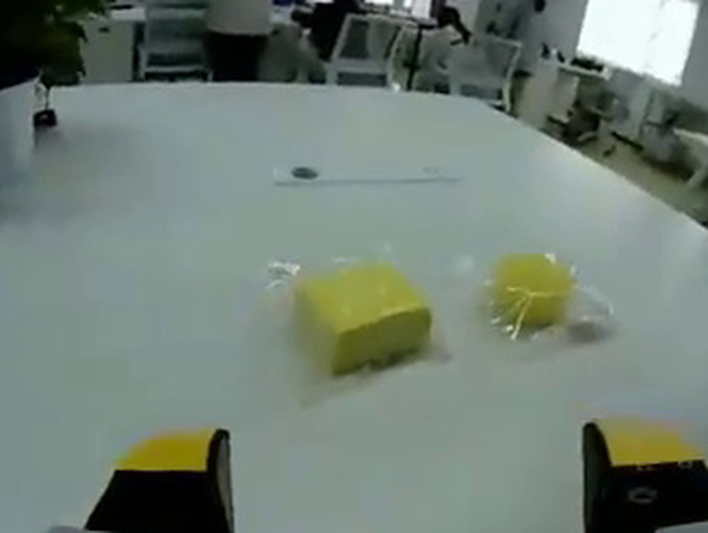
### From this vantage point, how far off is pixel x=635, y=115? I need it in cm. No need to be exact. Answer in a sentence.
Looking through the camera, pixel x=635, y=115 is about 410cm away.

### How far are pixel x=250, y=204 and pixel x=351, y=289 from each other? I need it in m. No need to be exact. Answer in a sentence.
A string stretched from pixel x=250, y=204 to pixel x=351, y=289 would measure 0.24m.

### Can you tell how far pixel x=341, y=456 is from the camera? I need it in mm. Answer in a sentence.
From where the picture was taken, pixel x=341, y=456 is about 277mm away.

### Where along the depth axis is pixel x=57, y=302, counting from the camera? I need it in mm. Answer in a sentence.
Pixel x=57, y=302 lies at roughly 344mm from the camera.

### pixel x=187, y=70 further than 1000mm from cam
yes

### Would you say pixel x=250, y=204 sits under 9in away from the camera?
no

